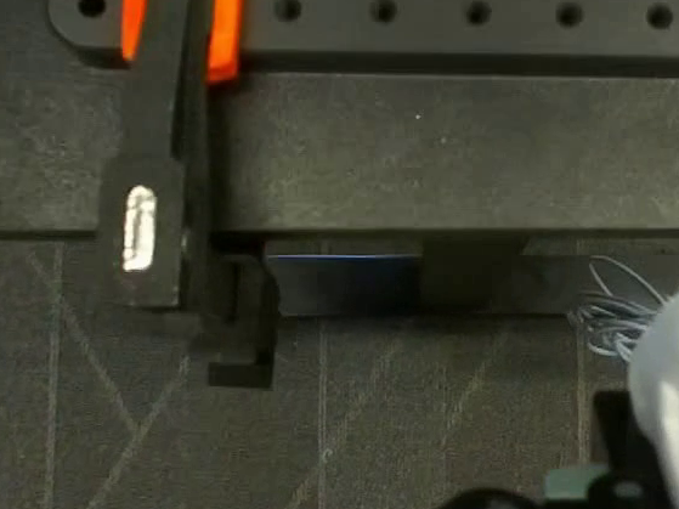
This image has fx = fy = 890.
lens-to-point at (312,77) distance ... 23.8 cm
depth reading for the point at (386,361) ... 103.3 cm
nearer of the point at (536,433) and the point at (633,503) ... The point at (633,503)
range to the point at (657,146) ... 22.7 cm
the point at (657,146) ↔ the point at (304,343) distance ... 83.9 cm
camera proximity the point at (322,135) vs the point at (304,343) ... The point at (322,135)
